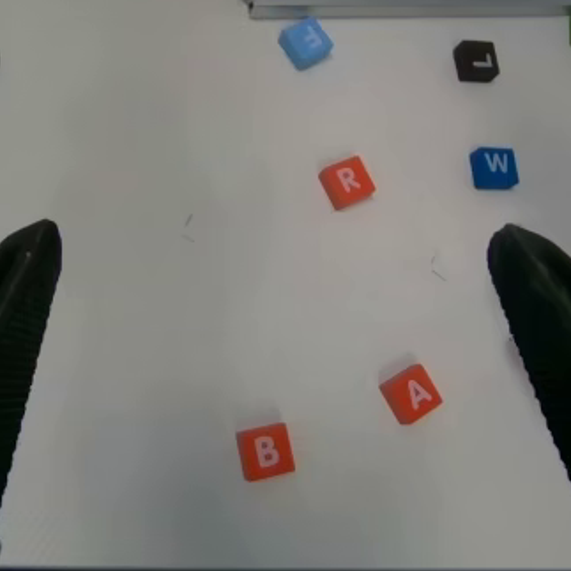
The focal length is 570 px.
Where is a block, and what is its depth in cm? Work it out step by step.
Location: (262, 442)
Opposite edges: (260, 428), (271, 477)
Size in the image = sqrt((271 - 260)^2 + (477 - 428)^2) = 50 px
Physical size: about 2.9 cm
Depth = focal length * physical size / size in the image = 570 * 2.9 / 50 = 33.1 cm
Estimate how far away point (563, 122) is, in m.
0.483
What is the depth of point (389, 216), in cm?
42.5
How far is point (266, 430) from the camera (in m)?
0.351
